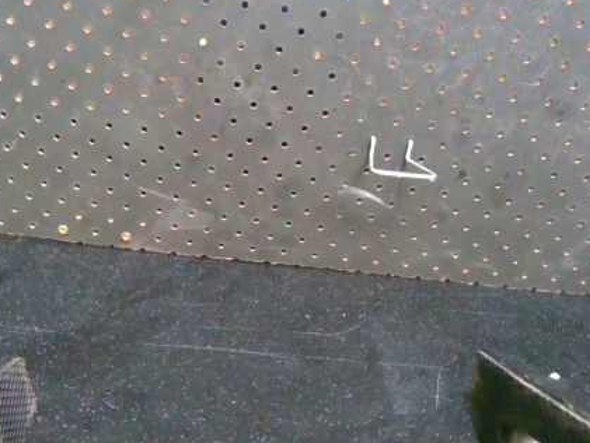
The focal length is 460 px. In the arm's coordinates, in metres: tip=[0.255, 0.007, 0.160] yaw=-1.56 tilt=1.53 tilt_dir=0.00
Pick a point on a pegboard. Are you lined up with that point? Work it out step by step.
Pegboard: at (125, 104)
Going straight down, the gripper lands: below the image
Error right in the image ≈ -0.094 m
Error up in the image ≈ 0.250 m
Image right, in the arm's axes = (cos(yaw), sin(yaw)) = (cos(-1.56), sin(-1.56)) = (0.011, -1.000)
Image up, in the arm's axes = (-sin(yaw), cos(yaw)) = (1.000, 0.011)
Move = error right × image right + error up × image up = -0.094 × (0.011, -1.000) + 0.250 × (1.000, 0.011) = (0.249, 0.097) m
Goal = tip + move = (0.255, 0.007) + (0.249, 0.097) = (0.504, 0.104) m
Distance to move = √(0.249² + 0.097²) = 0.267 m
Lined up (within 0.02 m)? 0.267 ≥ 0.02, so no
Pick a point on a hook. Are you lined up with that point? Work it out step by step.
Hook: at (430, 174)
Going straight down, the gripper lands: below the image
Error right in the image ≈ 0.124 m
Error up in the image ≈ 0.229 m
Image right, in the arm's axes = (cos(yaw), sin(yaw)) = (cos(-1.56), sin(-1.56)) = (0.011, -1.000)
Image up, in the arm's axes = (-sin(yaw), cos(yaw)) = (1.000, 0.011)
Move = error right × image right + error up × image up = 0.124 × (0.011, -1.000) + 0.229 × (1.000, 0.011) = (0.230, -0.121) m
Goal = tip + move = (0.255, 0.007) + (0.230, -0.121) = (0.485, -0.114) m
Distance to move = √(0.230² + (-0.121)²) = 0.260 m
Lined up (within 0.02 m)? 0.260 ≥ 0.02, so no
